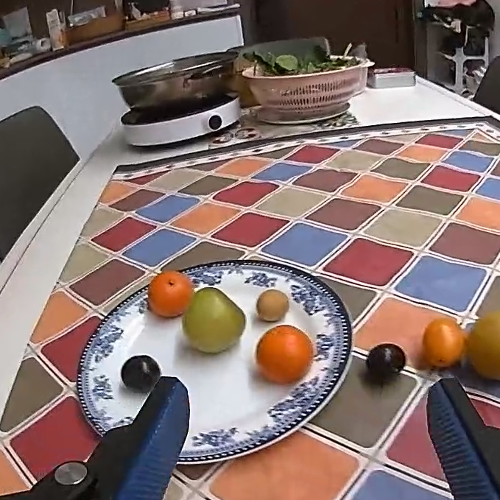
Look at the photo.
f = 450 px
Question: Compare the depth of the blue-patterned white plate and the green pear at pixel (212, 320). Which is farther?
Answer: green pear

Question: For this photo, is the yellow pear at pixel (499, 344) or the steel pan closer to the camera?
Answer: yellow pear

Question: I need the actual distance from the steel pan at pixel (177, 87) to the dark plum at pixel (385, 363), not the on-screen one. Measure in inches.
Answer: 26.9

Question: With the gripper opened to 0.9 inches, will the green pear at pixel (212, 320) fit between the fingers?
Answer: Nope.

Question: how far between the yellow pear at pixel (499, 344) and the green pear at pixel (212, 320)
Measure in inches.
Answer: 8.0

